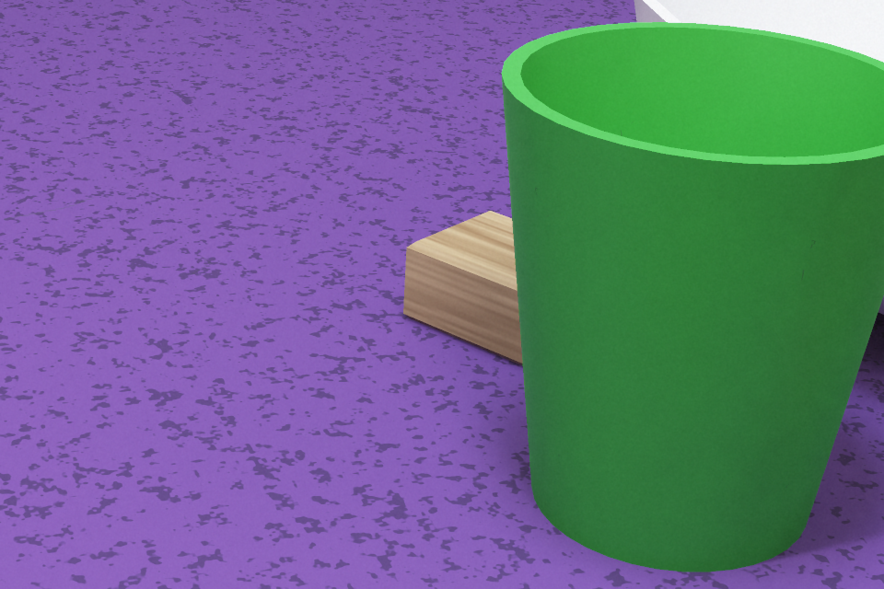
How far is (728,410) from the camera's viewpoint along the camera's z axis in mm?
276

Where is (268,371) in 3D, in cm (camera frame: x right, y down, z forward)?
(-3.4, 1.5, 35.0)

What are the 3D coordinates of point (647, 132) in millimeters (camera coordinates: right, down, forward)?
(36, -29, 317)

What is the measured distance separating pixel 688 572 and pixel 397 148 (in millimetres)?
198

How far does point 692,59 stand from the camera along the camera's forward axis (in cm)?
31.4

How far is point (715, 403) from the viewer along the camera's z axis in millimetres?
275

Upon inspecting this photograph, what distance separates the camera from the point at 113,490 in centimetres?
30.8

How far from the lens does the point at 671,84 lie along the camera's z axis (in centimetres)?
31.5

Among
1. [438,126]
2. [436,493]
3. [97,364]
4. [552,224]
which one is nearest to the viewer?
[552,224]

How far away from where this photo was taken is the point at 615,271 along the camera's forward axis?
0.268 m

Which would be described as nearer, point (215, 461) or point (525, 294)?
point (525, 294)

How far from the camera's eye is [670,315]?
268mm

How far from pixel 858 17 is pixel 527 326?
0.686ft

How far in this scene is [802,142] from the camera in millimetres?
311

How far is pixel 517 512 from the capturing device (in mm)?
308

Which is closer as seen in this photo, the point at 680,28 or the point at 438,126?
the point at 680,28

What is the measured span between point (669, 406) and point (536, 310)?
0.088 ft

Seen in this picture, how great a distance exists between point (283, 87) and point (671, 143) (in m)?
0.208

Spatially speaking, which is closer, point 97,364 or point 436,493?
point 436,493

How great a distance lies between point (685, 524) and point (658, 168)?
0.064 meters

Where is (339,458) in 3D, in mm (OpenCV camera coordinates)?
(-18, 29, 321)

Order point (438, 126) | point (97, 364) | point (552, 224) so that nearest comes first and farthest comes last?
point (552, 224) → point (97, 364) → point (438, 126)

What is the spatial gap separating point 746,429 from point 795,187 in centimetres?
4.3
